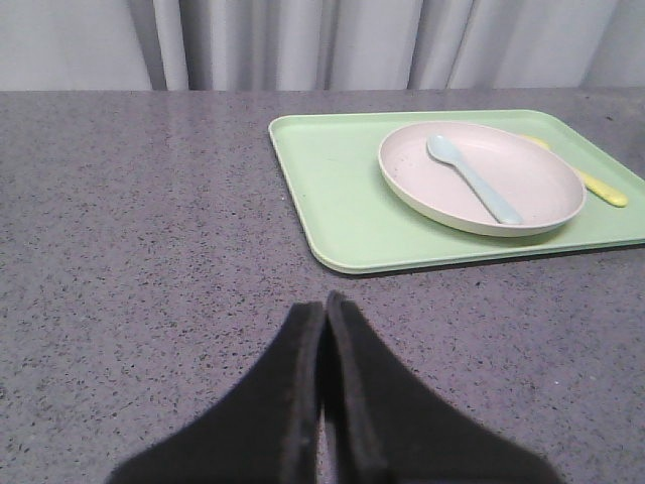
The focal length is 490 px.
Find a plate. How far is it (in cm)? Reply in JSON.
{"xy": [529, 175], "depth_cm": 51.6}
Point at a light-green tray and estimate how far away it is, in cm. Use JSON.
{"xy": [361, 231], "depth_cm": 42.8}
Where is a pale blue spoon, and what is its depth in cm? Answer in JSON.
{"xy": [441, 150], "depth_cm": 53.5}
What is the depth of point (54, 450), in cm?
25.7
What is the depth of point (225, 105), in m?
0.610
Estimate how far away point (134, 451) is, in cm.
26.1
